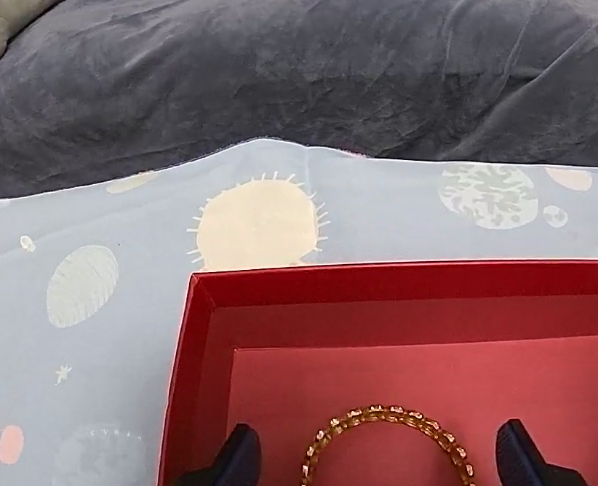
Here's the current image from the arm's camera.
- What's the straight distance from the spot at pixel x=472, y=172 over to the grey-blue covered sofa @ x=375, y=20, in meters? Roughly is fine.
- That's roughly 0.42m.
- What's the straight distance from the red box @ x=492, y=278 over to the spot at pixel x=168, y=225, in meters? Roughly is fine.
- That's roughly 0.16m.
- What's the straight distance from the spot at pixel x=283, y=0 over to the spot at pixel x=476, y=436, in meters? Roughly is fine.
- That's roughly 0.60m.
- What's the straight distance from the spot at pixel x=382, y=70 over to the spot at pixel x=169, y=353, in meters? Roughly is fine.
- That's roughly 0.51m.
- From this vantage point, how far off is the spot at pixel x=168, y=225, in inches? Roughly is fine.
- I'd estimate 9in.
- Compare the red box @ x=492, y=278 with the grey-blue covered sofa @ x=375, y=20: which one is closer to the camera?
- Pretty sure it's the red box.
